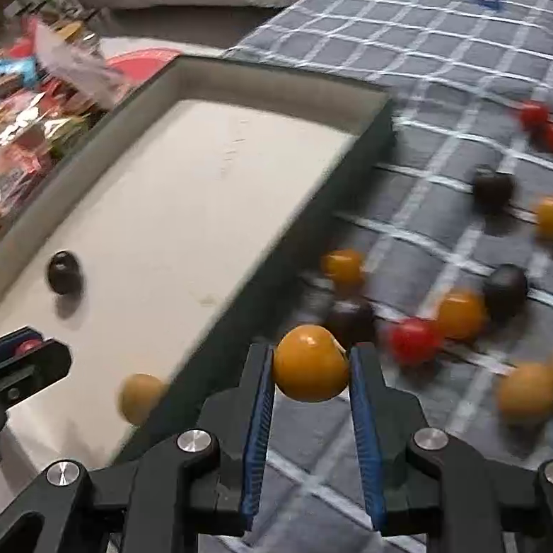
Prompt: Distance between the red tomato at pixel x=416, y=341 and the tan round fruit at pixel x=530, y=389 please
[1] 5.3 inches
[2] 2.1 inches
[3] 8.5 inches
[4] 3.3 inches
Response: [2] 2.1 inches

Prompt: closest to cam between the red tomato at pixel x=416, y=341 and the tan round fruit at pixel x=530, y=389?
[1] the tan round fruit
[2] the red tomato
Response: [1] the tan round fruit

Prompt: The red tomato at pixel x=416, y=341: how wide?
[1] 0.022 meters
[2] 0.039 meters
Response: [1] 0.022 meters

